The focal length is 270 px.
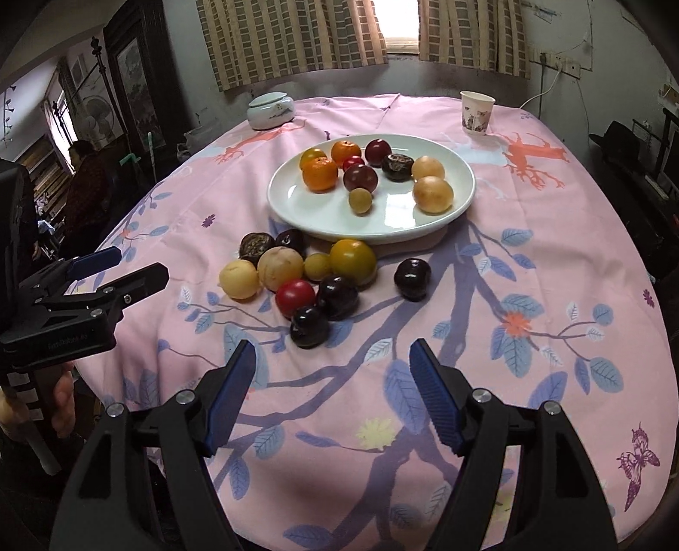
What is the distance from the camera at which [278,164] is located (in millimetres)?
422

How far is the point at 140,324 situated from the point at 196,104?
1.720 meters

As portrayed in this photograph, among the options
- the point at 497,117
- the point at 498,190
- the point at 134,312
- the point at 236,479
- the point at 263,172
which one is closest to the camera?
the point at 236,479

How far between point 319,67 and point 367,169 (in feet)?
3.180

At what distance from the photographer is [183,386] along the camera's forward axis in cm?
17.1

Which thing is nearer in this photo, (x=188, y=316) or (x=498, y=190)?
(x=188, y=316)

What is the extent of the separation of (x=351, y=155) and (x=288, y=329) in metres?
0.258

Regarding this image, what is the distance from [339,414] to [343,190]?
0.262m

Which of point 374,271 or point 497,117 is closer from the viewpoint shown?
point 374,271

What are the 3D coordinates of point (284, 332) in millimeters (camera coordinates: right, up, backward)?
(-44, -47, -208)

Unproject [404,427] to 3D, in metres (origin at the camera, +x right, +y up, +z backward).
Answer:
(0.042, -0.098, -0.147)

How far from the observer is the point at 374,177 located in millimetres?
289

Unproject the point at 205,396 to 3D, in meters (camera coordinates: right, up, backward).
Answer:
(-0.042, -0.038, -0.069)

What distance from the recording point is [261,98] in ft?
1.916

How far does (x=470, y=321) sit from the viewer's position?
7.50 inches

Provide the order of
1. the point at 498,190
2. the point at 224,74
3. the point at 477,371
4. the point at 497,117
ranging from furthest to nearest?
the point at 224,74, the point at 497,117, the point at 498,190, the point at 477,371

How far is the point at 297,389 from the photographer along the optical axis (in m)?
0.175

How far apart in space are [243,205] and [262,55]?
119.0cm

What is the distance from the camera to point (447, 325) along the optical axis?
0.631ft

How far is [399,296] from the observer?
0.716 feet

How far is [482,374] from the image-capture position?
0.160 m

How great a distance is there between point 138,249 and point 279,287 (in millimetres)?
298

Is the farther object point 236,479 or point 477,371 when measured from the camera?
point 477,371
